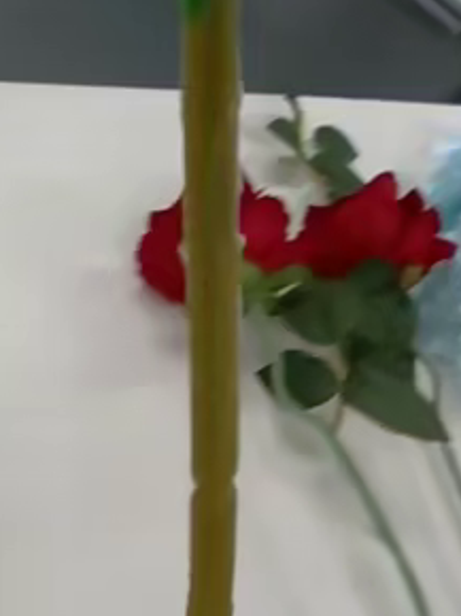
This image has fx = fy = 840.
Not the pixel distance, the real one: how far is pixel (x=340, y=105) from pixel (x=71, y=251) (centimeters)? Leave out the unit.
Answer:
31
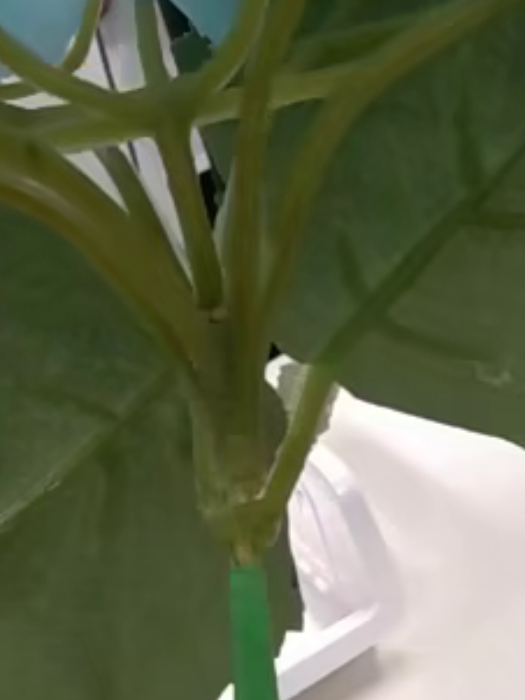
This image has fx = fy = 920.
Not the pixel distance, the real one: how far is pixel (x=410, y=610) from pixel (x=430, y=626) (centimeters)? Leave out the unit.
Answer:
2
